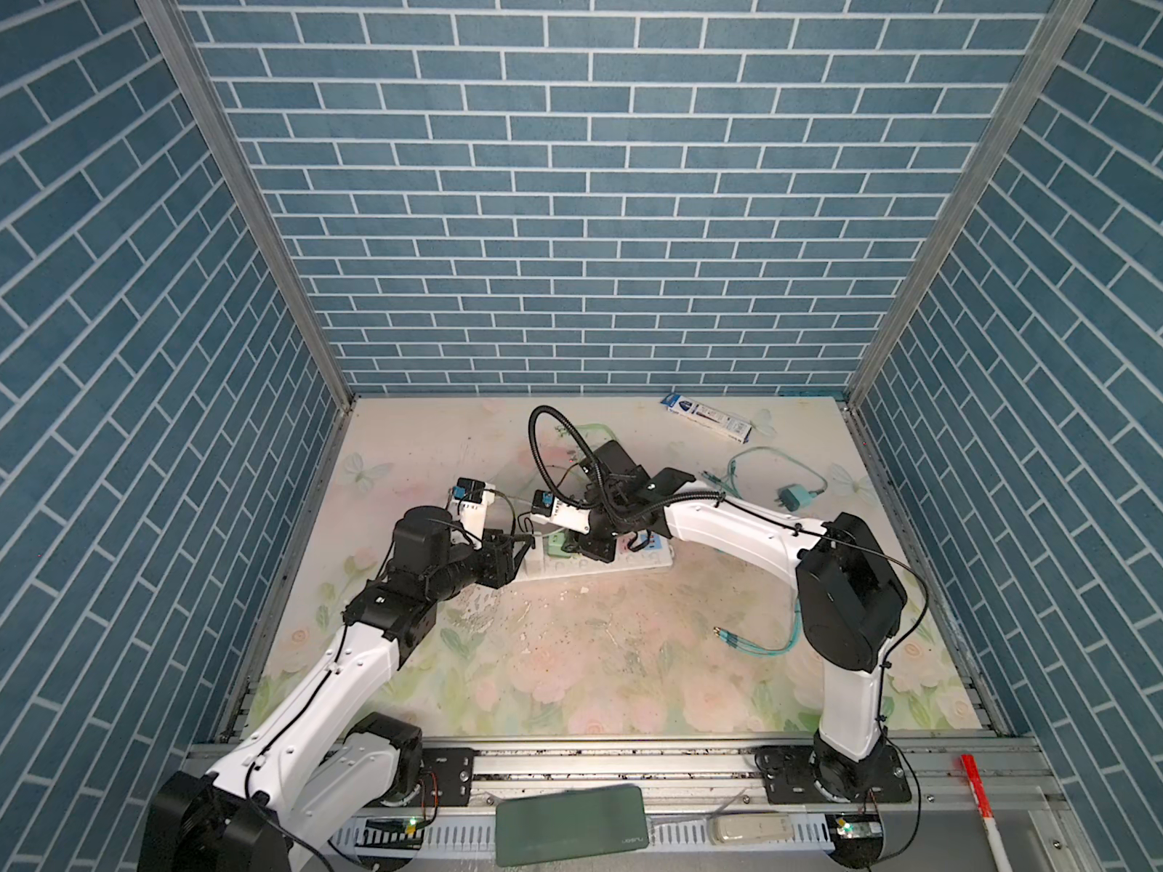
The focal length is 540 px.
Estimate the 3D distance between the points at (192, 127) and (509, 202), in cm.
47.6
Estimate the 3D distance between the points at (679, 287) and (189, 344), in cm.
83.5
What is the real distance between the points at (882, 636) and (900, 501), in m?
0.71
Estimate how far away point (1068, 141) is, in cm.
73.7
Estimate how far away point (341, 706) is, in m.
0.49
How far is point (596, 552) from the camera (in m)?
0.80
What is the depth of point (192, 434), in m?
0.79
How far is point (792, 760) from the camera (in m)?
0.74
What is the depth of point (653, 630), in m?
0.90
